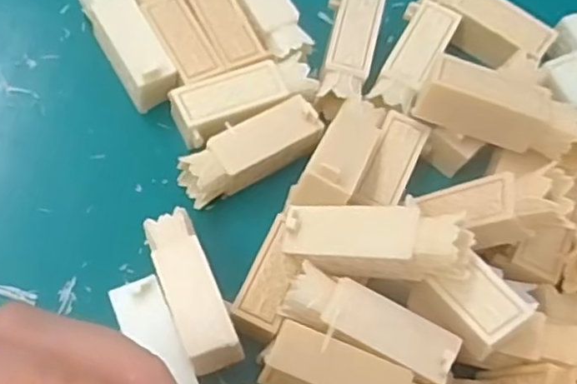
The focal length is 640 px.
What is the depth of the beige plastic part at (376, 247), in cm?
22.4
